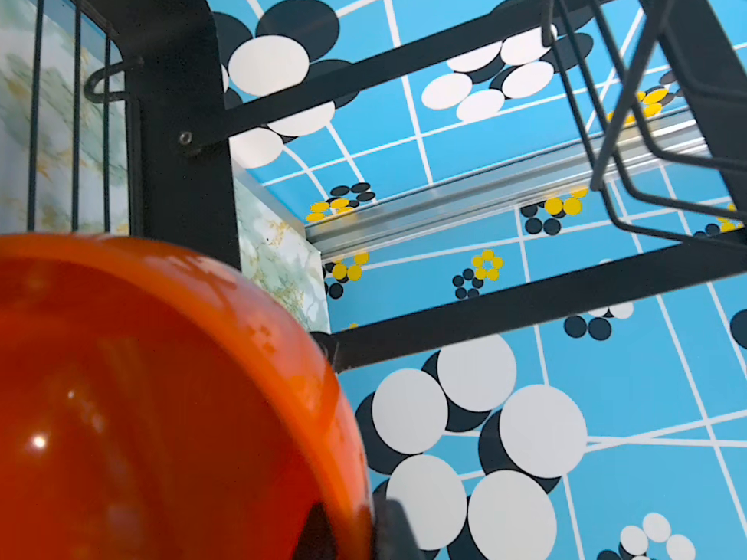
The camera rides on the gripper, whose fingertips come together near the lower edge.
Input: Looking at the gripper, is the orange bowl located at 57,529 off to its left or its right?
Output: left
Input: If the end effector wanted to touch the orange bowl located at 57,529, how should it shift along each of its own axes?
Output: 6.6 cm to the left, 2.2 cm down, 1.5 cm forward
